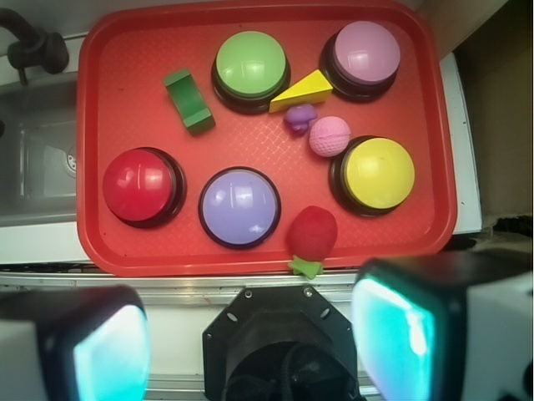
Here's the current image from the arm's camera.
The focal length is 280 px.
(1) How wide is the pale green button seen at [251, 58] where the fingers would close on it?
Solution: 7.1 cm
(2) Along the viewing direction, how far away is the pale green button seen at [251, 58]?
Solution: 27.5 cm
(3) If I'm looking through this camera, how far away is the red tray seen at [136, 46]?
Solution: 31.3 cm
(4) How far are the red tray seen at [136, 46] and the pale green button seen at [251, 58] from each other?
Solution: 14.7 cm
